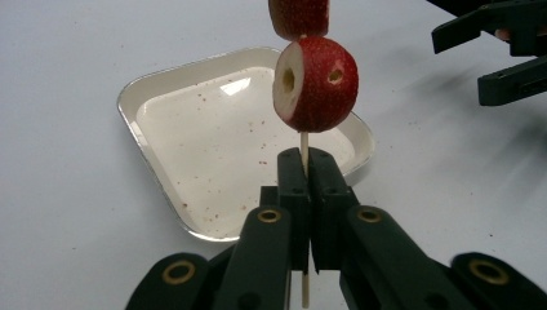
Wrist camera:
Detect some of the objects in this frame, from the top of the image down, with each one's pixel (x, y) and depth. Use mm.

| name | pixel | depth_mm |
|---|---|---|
| red apple piece | [315, 79] | 91 |
| white tray | [210, 133] | 208 |

